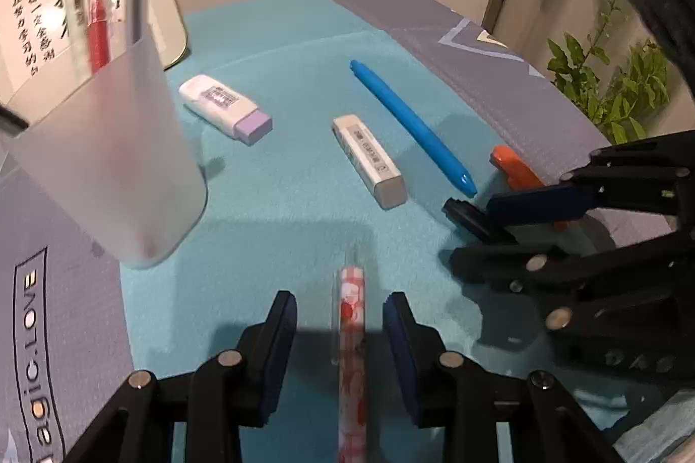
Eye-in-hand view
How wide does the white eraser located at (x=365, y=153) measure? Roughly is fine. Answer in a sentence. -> To fit around the white eraser located at (x=365, y=153), the fingers should spread 19 mm.
